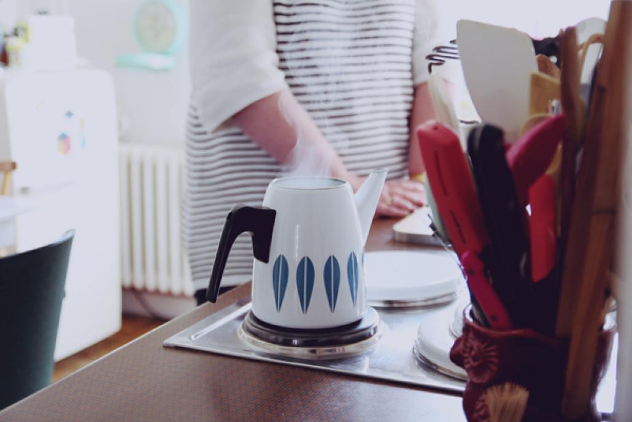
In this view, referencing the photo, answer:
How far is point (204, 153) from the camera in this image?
1342mm

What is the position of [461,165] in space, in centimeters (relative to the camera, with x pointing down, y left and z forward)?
(-3, -9, 45)

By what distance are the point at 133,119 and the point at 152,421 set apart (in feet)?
8.34

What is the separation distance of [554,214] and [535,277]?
43 mm

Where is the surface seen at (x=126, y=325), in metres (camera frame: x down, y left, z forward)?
(0.48, 0.80, 3.03)

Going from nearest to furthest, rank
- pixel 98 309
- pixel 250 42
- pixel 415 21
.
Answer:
pixel 250 42
pixel 415 21
pixel 98 309

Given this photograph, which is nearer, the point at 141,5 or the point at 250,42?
the point at 250,42

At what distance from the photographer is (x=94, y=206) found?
8.80ft

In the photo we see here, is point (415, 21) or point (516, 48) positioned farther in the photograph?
point (415, 21)

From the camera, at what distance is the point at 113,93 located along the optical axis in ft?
8.84

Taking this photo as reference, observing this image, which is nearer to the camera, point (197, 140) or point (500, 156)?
point (500, 156)

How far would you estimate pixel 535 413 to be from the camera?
473 millimetres

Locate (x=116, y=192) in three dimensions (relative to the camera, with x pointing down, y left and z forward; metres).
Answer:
(-0.07, 0.77, 2.77)

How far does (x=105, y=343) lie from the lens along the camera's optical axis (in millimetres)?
2848

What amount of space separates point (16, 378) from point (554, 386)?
866 mm

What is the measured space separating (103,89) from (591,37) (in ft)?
7.94

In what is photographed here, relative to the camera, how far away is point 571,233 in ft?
1.47

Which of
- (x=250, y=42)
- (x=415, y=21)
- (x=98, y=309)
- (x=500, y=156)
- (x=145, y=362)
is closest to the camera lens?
(x=500, y=156)

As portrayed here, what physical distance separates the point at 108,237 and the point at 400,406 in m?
2.34

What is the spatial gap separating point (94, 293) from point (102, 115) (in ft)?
2.18

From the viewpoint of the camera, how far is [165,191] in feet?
9.29

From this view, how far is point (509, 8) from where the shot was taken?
2002mm

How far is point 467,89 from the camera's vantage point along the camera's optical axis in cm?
52
